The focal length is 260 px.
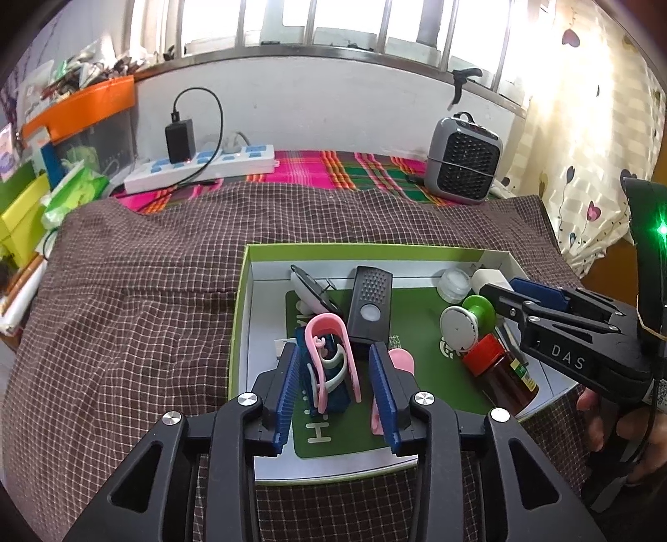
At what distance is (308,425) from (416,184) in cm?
39.0

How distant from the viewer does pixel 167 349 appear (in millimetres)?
146

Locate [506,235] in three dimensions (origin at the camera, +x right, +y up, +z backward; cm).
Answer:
(23.1, 6.4, -28.2)

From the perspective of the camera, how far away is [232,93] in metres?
0.380

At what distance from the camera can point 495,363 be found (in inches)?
5.21

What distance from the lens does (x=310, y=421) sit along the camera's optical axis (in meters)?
0.127

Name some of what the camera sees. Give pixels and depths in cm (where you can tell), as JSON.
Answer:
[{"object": "pink plastic U-shaped clip", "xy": [329, 322], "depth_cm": 13.3}, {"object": "green-rimmed shallow cardboard box", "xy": [246, 292]}]

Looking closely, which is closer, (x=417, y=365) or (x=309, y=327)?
(x=309, y=327)

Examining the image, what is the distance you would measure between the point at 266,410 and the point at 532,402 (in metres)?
0.197

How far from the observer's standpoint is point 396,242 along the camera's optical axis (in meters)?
0.245

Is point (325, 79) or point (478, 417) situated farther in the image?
point (325, 79)

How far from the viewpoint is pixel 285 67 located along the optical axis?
0.355 m

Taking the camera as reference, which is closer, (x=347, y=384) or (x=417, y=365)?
(x=347, y=384)

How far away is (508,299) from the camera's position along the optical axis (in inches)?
5.87

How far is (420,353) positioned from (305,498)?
119 millimetres

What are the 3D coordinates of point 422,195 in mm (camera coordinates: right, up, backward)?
(139, 135, -364)

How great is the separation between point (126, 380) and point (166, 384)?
30 mm

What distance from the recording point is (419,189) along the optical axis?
1.241ft
